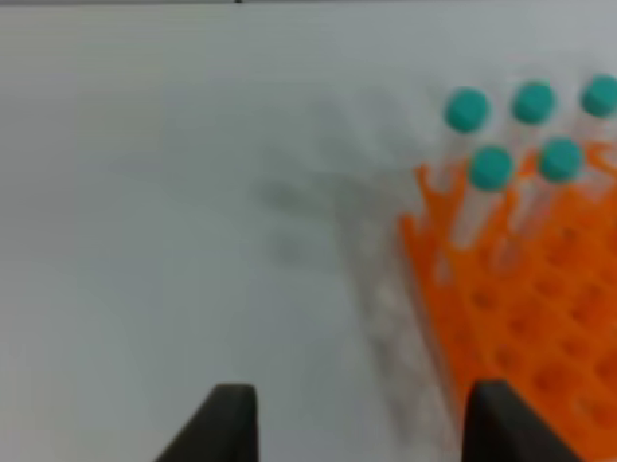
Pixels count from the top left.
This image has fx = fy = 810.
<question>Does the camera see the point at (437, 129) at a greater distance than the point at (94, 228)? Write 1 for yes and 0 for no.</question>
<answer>1</answer>
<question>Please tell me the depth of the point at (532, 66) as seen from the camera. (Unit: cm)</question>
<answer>About 55.9 centimeters.</answer>
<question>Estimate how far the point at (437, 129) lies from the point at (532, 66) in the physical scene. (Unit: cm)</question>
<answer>About 9.4 centimeters.</answer>
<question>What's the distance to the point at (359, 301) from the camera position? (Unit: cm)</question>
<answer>About 44.7 centimeters.</answer>
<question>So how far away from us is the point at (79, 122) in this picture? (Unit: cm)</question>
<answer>About 48.9 centimeters.</answer>
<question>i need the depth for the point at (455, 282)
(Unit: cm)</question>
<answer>About 43.1 centimeters.</answer>
